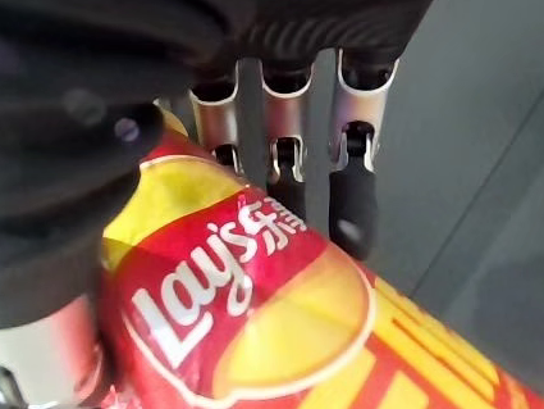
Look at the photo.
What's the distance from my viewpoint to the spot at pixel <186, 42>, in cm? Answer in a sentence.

The distance from the camera to the spot at pixel <186, 42> is 6.3 cm.

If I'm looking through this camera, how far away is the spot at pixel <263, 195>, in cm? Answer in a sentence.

The camera is separated from the spot at pixel <263, 195> by 11.2 cm.

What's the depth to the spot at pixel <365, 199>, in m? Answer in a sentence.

The spot at pixel <365, 199> appears at a camera distance of 0.141 m.

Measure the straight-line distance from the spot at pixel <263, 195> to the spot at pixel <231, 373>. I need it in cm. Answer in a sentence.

The Euclidean distance from the spot at pixel <263, 195> to the spot at pixel <231, 373> measures 4.8 cm.

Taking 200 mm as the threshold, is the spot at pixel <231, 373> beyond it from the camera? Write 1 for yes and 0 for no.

0

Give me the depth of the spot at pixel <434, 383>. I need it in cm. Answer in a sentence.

The estimated depth of the spot at pixel <434, 383> from the camera is 8.9 cm.

